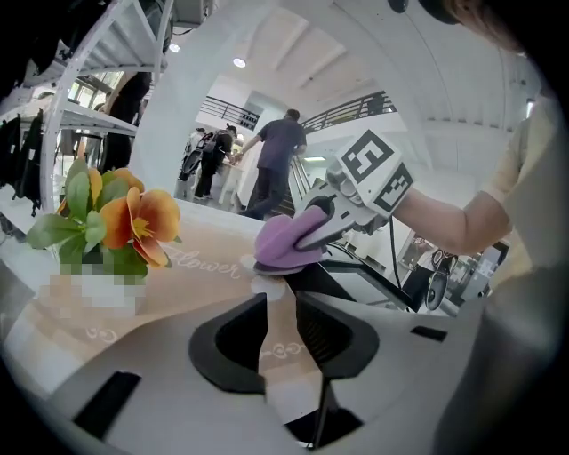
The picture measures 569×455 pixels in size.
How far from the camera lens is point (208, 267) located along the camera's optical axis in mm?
211

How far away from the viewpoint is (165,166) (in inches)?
23.36

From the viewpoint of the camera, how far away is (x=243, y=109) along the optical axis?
4.285m

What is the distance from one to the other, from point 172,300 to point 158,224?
11.4 cm

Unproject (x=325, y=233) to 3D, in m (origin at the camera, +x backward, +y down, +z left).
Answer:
(-0.187, 0.007, -0.065)

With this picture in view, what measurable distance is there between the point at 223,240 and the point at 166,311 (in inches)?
8.68

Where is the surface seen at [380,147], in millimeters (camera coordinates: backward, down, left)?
(-109, -87, -106)

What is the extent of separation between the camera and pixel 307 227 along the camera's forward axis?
201 millimetres

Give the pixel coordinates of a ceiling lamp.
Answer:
(238, 62)

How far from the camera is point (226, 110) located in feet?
13.703

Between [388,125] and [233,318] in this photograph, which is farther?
[388,125]

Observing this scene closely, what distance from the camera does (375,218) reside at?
14.8 cm

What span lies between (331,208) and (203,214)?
404 millimetres

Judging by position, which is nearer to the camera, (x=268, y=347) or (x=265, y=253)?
(x=268, y=347)

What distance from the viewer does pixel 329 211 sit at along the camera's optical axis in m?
0.199

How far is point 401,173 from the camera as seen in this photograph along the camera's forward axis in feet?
0.353

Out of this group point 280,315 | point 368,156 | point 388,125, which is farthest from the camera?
point 388,125

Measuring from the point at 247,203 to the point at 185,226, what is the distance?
2.630m
